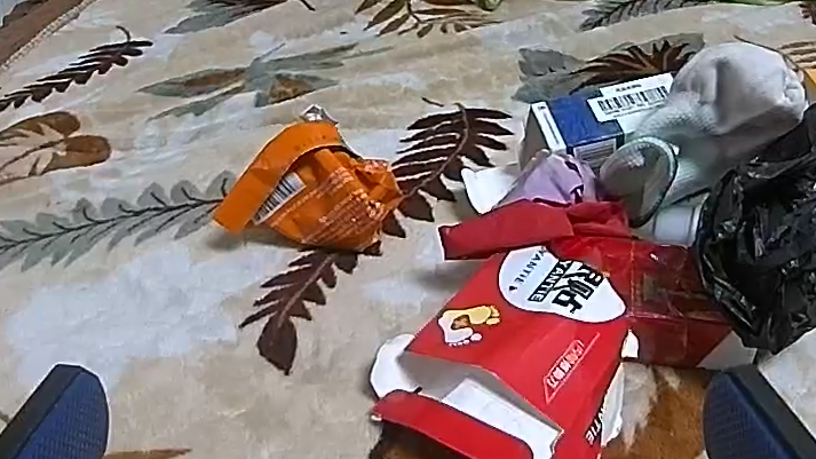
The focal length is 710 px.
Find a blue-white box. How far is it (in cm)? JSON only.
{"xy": [592, 118], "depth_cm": 32.6}
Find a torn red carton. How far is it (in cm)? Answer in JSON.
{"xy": [512, 378], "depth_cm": 21.2}
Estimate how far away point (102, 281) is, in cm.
30.8
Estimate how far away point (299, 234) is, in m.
0.322
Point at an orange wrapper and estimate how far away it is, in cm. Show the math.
Location: (314, 189)
Opposite edges: (255, 158), (372, 247)
Size in the image = sqrt((372 - 255)^2 + (247 - 158)^2) = 147 px
True size: about 6.6 cm
Depth = focal length * true size / size in the image = 710 * 6.6 / 147 = 31.9 cm
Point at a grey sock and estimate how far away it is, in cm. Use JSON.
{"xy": [719, 102], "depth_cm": 27.1}
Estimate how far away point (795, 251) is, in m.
0.222
